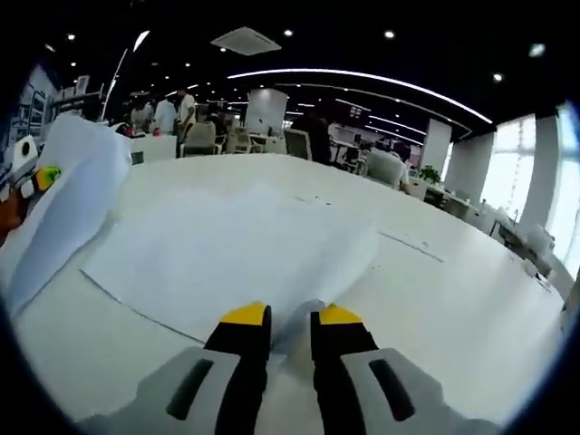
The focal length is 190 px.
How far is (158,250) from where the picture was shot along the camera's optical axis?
0.146 metres

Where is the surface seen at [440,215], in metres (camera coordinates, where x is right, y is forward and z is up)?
(0.570, 0.557, 0.019)

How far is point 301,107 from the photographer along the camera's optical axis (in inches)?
206.55

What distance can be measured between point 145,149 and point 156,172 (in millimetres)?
1623

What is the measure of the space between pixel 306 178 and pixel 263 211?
0.286 meters

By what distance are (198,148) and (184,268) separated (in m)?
2.927

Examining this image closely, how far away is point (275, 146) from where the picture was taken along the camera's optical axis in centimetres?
342.0

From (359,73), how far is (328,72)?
75.0 centimetres

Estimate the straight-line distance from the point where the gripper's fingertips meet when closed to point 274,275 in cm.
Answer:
3.8

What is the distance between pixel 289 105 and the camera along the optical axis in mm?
5336

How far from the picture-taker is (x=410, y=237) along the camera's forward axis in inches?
11.41

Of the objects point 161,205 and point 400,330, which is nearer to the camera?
point 400,330

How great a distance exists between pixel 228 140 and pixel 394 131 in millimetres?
5140

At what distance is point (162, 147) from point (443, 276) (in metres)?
2.192

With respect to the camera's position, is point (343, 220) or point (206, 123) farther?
point (206, 123)

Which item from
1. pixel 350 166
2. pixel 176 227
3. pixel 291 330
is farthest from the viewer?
pixel 350 166

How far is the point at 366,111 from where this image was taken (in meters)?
2.453

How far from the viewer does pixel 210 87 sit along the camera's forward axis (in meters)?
4.518

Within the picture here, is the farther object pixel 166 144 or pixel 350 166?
pixel 350 166

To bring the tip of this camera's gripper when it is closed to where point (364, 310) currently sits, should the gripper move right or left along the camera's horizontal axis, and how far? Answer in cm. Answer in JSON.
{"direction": "right", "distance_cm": 4.9}

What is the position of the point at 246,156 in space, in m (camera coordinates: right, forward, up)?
(-0.180, 0.733, 0.261)

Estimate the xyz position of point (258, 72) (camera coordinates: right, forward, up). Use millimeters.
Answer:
(-833, 3866, 3913)

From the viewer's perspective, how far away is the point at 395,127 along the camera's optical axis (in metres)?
5.065

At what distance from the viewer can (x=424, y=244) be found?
0.908 ft

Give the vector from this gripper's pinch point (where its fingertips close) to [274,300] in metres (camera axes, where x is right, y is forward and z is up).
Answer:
(-0.023, 0.002, -0.003)

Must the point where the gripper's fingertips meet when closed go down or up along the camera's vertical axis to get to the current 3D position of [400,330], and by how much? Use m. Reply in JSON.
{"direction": "down", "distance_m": 0.033}

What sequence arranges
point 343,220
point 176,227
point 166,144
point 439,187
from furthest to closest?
point 439,187 → point 166,144 → point 343,220 → point 176,227
